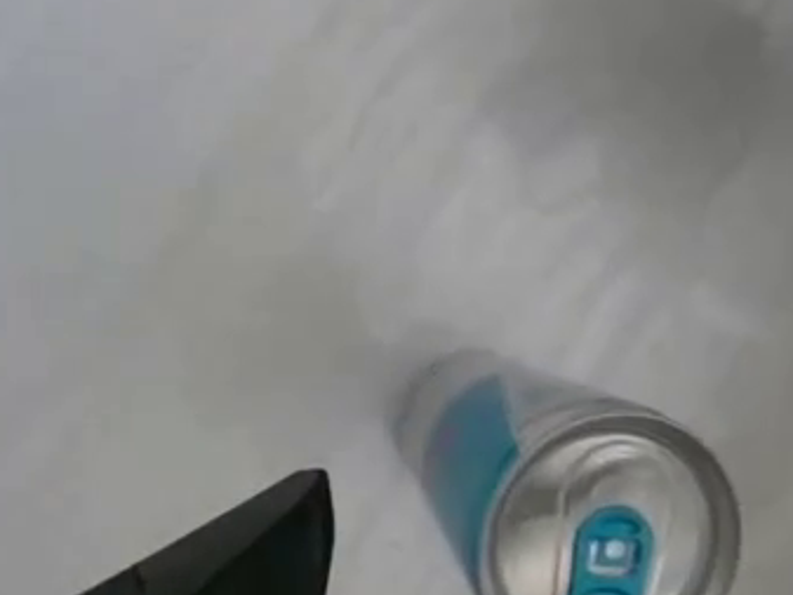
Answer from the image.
[INFO] the can at (582, 499) offset from gripper (L/R): right 0.7 cm
[INFO] jaw tips to the can at (582, 499) forward along the gripper's axis: 3.0 cm
